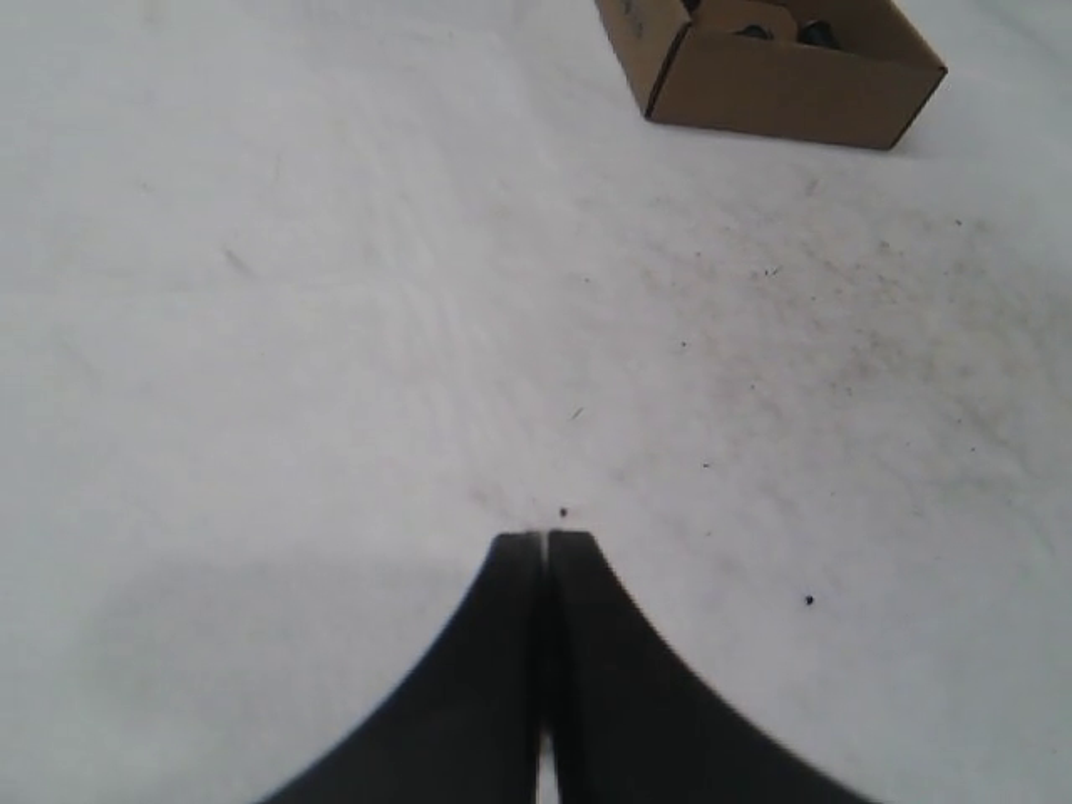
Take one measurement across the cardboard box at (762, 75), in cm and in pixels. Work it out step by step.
True span ≈ 16.0 cm
Endpoints: (625, 75), (945, 75)
Apparent span = 945 - 625 = 320 px
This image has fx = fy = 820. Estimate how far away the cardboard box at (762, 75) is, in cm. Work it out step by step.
Distance from the camera = focal length × true span / apparent span = 820 × 16.0 / 320 = 41.0 cm
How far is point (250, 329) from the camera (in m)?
0.264
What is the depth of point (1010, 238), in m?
0.421
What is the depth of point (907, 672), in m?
0.244
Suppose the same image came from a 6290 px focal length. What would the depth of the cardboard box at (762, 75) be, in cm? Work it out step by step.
Distance from the camera = focal length × true span / apparent span = 6290 × 16.0 / 320 = 314.5 cm
